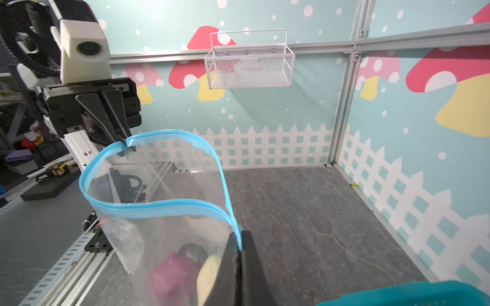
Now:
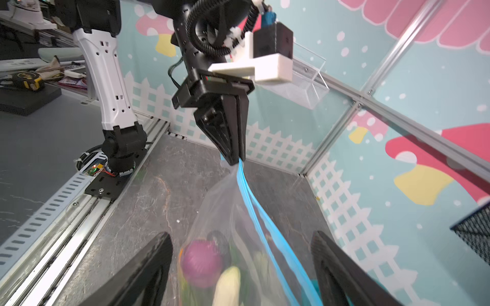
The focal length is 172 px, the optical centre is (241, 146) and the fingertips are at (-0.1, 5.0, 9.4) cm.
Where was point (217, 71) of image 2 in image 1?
[67, 81]
